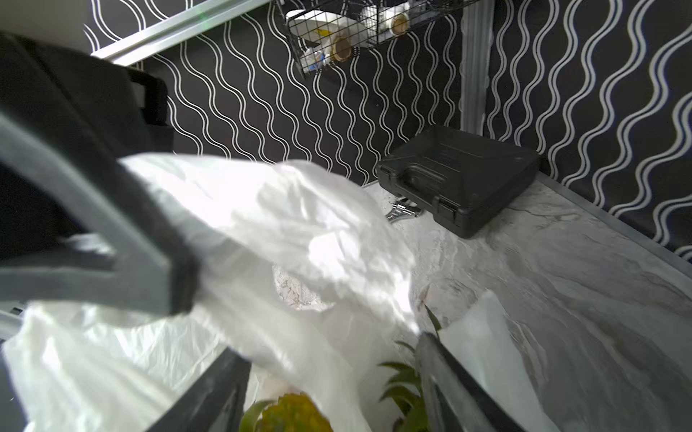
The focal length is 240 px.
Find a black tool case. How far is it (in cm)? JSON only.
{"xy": [460, 173], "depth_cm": 43.0}
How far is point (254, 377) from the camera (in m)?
0.310
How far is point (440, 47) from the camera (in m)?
0.510
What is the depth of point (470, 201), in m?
0.382
